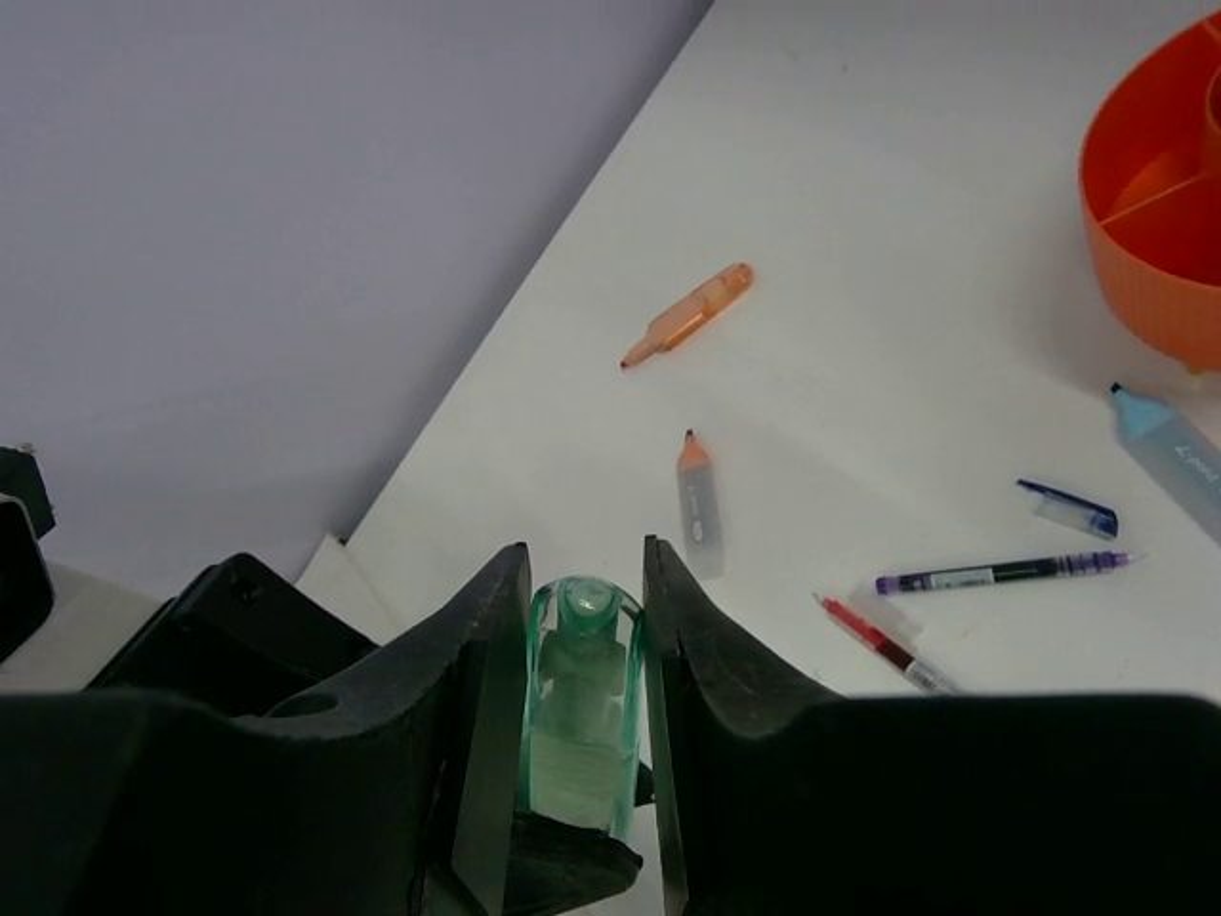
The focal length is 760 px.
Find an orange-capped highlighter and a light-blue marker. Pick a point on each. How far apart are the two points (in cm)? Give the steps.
Orange-capped highlighter: at (714, 294), depth ≈ 53.8 cm
Light-blue marker: at (1158, 437), depth ≈ 34.7 cm
Gap in the image plane ≈ 21.2 cm
Depth gap = 53.8 - 34.7 = 19.1 cm
Total distance = sqrt(gap in the image plane^2 + depth gap^2) = sqrt(21.2^2 + 19.1^2) = 28.5 cm
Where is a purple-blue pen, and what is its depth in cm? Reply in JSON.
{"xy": [1078, 563], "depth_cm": 35.3}
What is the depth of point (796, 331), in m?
0.496
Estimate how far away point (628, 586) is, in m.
0.500
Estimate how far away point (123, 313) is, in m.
0.529
